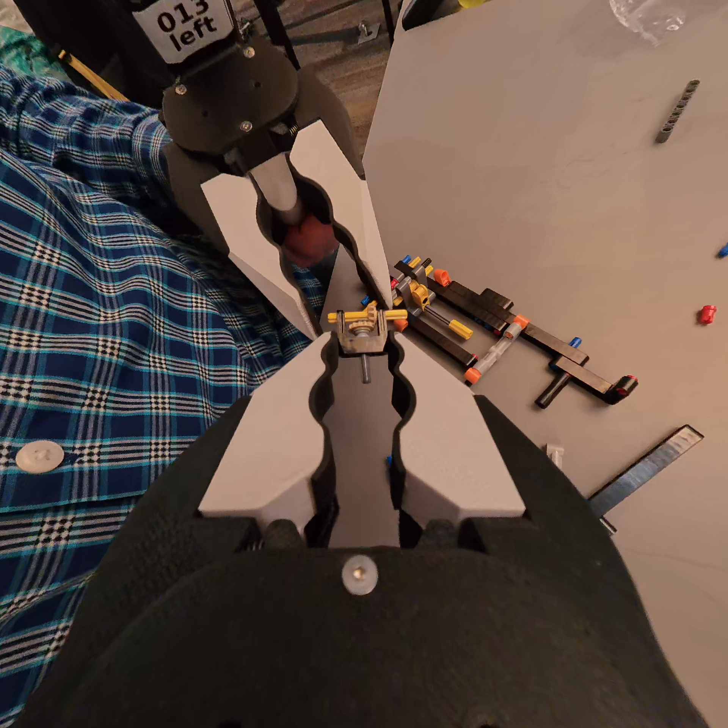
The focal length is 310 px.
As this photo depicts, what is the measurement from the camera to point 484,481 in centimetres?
6.9

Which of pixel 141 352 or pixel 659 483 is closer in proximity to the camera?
pixel 141 352

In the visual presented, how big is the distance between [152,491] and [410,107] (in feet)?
1.410

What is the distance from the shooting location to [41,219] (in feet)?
0.417

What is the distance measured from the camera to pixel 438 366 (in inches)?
4.20

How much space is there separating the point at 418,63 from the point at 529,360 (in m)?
0.400

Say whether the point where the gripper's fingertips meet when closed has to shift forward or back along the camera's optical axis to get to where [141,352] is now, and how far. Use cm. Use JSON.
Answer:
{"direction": "back", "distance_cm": 1.8}

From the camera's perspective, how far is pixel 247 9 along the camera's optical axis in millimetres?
2645

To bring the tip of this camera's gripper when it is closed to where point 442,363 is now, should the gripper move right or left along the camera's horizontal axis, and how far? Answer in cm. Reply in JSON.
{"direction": "right", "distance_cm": 5.5}

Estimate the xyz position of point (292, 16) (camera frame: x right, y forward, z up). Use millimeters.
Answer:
(-560, 2381, 2706)

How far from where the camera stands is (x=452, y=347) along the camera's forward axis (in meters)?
0.208

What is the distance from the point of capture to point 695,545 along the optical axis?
5.66 inches

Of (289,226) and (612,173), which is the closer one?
(289,226)

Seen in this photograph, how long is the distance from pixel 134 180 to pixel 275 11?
402 millimetres

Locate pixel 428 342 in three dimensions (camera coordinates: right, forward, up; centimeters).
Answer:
(4.8, 22.7, 1.6)

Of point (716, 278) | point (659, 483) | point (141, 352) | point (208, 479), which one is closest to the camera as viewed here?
point (208, 479)

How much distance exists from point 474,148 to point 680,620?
0.353m

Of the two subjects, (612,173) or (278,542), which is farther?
(612,173)

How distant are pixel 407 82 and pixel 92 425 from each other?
46.0cm

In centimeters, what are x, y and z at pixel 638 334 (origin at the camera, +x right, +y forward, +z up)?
(16.6, 18.5, 1.8)

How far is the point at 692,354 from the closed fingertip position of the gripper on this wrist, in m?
0.186

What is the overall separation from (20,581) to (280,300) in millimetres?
125

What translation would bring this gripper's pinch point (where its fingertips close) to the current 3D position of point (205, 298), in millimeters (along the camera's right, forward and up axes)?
(-90, 20, 22)

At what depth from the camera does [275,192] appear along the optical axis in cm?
18.2

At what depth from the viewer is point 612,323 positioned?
19.2cm

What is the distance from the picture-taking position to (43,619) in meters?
0.096

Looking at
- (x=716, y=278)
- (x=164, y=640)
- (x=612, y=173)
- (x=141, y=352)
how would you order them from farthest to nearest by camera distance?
(x=612, y=173) > (x=716, y=278) > (x=141, y=352) > (x=164, y=640)
